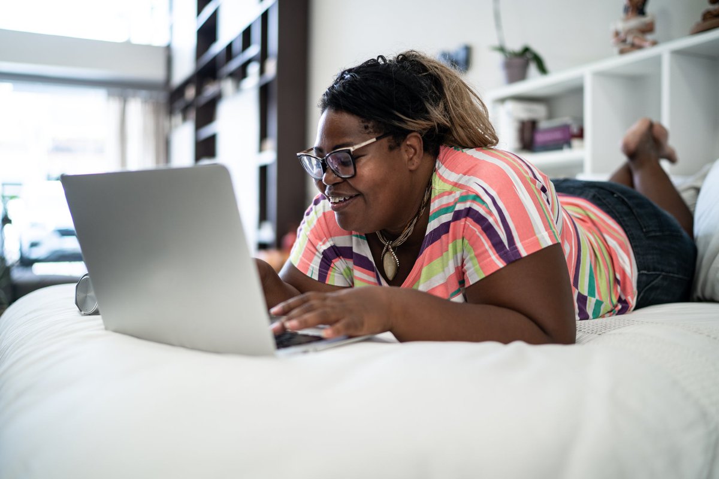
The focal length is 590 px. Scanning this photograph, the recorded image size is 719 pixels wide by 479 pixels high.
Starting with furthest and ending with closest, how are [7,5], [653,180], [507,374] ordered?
1. [7,5]
2. [653,180]
3. [507,374]

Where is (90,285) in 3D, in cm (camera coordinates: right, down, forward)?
(-47, 8, 104)

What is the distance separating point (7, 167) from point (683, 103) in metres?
8.03

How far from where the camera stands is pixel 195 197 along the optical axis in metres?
0.63

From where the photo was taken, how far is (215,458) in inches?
20.6

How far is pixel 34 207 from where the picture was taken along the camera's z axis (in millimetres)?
7383

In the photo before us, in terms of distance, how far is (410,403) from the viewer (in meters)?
0.57

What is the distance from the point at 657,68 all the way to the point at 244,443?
2175 millimetres

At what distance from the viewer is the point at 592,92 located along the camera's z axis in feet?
7.31

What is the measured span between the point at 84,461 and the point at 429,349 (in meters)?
0.36

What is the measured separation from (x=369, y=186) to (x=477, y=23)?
2.25 meters

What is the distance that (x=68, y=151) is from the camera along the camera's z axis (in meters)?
8.05

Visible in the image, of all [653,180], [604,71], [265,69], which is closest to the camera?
[653,180]

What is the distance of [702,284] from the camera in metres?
1.49

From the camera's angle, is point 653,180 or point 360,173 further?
point 653,180

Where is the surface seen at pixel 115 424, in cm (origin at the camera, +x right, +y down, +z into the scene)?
(-23, 17, 55)

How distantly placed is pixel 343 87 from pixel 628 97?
1.62m

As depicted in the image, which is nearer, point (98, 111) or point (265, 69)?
point (265, 69)

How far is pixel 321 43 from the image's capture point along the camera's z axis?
4305mm

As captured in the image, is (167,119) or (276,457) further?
(167,119)

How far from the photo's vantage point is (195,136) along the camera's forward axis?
6.60 metres

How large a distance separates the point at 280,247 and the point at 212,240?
3.79m

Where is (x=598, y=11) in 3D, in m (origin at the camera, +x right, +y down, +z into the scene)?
(0.98, -0.93, 2.43)
